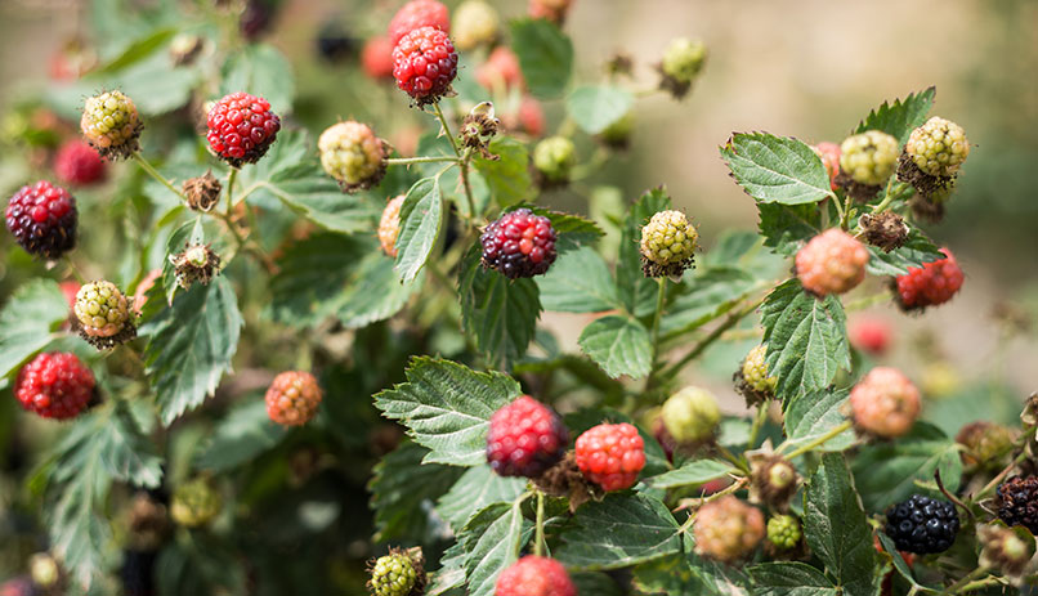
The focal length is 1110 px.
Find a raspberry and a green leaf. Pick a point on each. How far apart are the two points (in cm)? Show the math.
Raspberry: pixel (526, 439), depth ~ 24.1 cm
Green leaf: pixel (192, 346), depth ~ 30.3 cm
Offset in the image plane ~ 9.2 cm
Depth offset = 30.3 - 24.1 = 6.2 cm
Straight-line distance = sqrt(offset in the image plane**2 + depth offset**2) = sqrt(9.2**2 + 6.2**2) = 11.1 cm
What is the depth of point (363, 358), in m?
0.343
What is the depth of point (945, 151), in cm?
25.7
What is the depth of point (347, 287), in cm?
32.0
